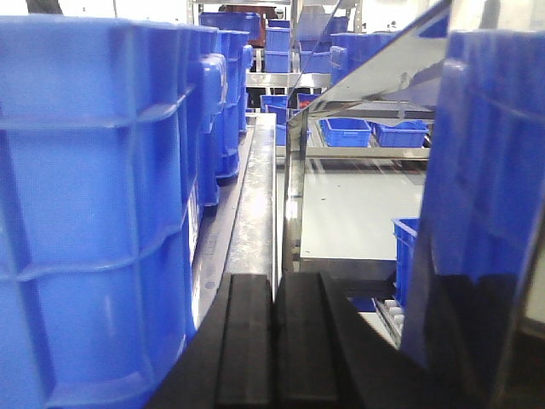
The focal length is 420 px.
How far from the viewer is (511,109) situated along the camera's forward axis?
10.6 cm

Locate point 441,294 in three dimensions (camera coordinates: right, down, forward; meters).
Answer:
(0.054, 0.034, 0.136)

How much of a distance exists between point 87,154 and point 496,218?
0.421 ft

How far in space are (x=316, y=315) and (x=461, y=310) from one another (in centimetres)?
5.4

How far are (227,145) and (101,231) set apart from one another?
0.365m

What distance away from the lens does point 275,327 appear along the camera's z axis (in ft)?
0.295

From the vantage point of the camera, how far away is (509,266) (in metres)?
0.104

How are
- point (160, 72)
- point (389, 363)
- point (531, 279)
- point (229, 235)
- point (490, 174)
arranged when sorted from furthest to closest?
point (229, 235)
point (160, 72)
point (490, 174)
point (531, 279)
point (389, 363)

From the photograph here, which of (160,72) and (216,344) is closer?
(216,344)

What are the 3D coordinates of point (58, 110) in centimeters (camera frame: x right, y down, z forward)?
(-7.0, -2.6, 13.7)

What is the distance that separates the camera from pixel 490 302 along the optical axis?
4.33 inches

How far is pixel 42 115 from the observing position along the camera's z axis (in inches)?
5.34

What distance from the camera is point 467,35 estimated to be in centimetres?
12.9

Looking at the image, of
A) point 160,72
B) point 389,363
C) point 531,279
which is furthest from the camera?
point 160,72

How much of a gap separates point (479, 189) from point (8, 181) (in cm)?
14.3

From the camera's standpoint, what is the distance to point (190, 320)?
24.0 cm

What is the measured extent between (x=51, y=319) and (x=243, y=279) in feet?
0.321

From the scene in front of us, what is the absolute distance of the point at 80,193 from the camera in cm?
14.6

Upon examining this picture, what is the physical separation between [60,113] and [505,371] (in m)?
0.148

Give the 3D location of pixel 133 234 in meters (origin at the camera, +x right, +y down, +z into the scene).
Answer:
(-0.054, 0.018, 0.161)

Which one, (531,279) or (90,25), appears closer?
(531,279)

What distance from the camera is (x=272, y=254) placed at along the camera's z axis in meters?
0.331

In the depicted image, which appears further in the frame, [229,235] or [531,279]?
[229,235]
